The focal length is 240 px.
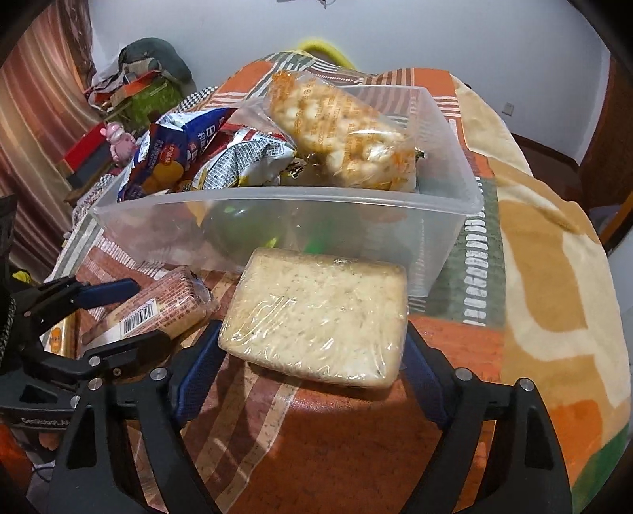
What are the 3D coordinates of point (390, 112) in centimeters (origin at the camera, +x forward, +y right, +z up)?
(17.2, 6.9, 12.8)

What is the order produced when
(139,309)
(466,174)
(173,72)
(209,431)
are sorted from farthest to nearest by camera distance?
(173,72)
(139,309)
(209,431)
(466,174)

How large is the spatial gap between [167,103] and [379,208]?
1787 millimetres

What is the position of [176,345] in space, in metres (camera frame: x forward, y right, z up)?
(0.127, -0.081, -0.050)

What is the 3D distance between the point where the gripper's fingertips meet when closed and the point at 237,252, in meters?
0.058

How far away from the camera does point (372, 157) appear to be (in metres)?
0.077

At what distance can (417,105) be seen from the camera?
15.6 centimetres

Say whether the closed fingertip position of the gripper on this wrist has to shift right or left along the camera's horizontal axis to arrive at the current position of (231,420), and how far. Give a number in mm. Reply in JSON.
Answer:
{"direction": "left", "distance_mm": 40}

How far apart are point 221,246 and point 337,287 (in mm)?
70

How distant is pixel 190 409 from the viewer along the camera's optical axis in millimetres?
65

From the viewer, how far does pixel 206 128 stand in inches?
6.41

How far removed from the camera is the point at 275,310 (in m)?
0.098

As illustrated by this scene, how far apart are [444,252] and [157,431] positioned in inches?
4.67

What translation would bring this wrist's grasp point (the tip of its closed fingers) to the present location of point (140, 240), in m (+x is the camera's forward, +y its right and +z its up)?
(0.023, -0.128, 0.053)

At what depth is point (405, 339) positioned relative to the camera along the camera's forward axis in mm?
96

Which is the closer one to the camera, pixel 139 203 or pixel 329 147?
pixel 329 147

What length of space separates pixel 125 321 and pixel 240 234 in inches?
3.80

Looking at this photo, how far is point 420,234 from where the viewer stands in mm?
83

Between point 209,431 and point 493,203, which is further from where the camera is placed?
point 493,203

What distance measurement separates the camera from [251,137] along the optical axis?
188 mm

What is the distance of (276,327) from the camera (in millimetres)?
94

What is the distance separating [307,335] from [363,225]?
0.046 m

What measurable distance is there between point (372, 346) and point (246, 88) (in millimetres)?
679

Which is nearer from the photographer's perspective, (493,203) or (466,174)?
(466,174)

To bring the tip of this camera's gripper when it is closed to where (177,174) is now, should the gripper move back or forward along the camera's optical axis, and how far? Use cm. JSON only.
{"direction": "forward", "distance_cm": 3.2}

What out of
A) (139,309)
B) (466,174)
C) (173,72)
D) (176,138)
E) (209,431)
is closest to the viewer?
(466,174)

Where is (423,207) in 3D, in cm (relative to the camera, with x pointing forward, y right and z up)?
(7.1, 3.7, 1.8)
